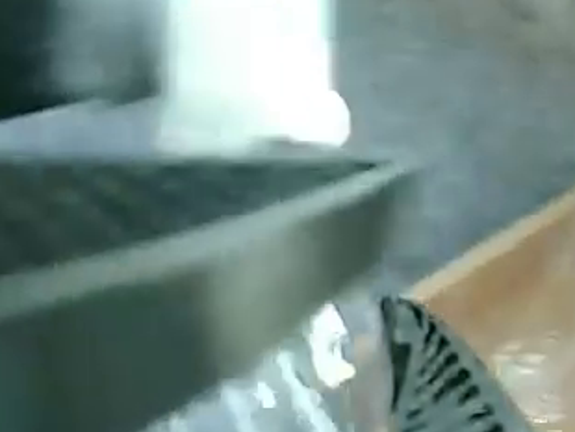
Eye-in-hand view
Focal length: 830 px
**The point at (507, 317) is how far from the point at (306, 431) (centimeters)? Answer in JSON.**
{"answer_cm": 18.6}

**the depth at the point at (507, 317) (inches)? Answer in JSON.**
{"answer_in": 12.1}

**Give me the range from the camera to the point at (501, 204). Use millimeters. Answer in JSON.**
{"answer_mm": 344}

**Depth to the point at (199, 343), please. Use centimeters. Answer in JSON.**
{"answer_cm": 7.2}

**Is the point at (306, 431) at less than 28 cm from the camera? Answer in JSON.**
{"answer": true}

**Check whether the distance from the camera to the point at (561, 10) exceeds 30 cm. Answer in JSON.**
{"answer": true}

